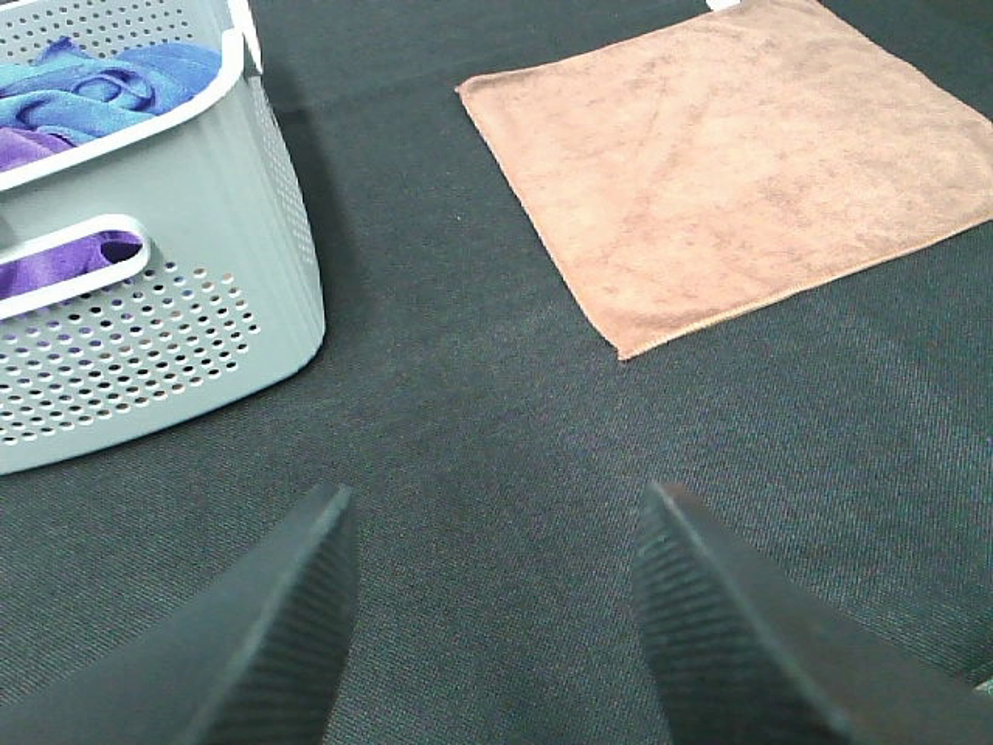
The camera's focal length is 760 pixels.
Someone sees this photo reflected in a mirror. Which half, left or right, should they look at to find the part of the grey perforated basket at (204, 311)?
right
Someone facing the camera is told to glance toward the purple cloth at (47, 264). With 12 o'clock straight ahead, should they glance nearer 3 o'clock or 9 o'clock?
3 o'clock
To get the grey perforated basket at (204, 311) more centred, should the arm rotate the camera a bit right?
no
